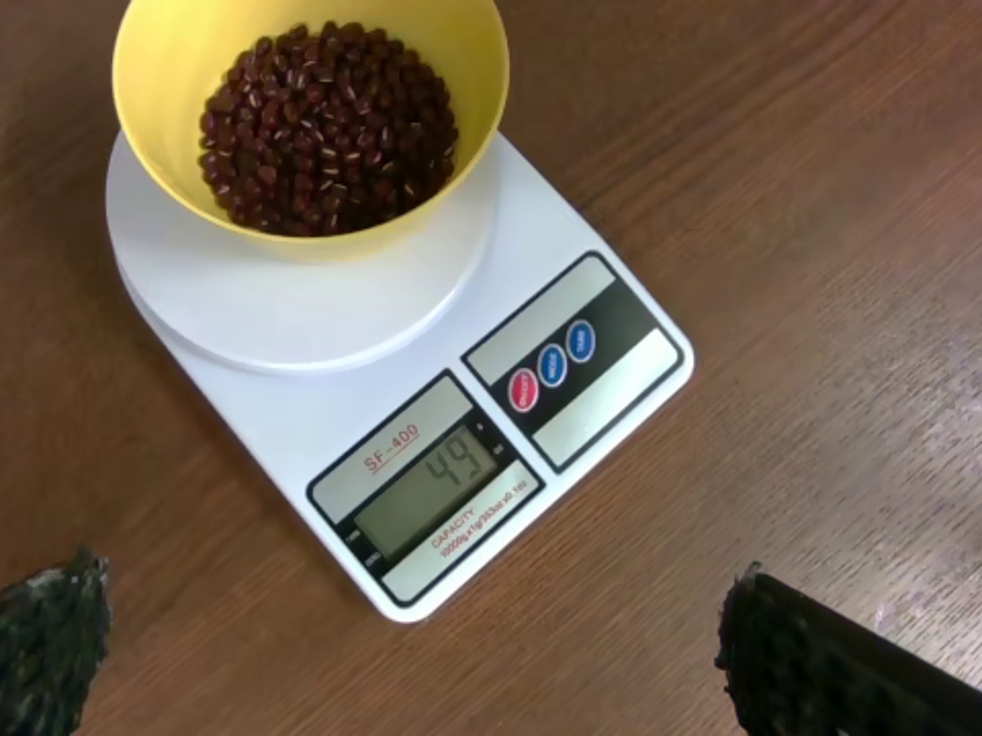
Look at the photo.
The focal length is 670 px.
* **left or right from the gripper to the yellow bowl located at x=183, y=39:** left
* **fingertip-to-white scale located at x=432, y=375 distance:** 150mm
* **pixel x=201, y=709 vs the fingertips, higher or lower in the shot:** lower
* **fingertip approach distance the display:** 120mm
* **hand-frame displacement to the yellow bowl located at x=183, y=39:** 81mm to the left, 74mm up, 174mm forward
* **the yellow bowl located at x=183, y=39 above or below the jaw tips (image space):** above
